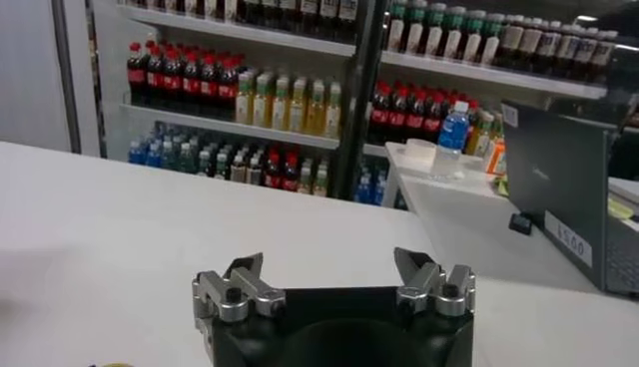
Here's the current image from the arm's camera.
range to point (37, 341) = 0.286 meters
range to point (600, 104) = 1.268 meters
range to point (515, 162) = 0.720 meters
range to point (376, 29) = 1.041 meters
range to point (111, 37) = 1.726 meters
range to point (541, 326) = 0.407 meters
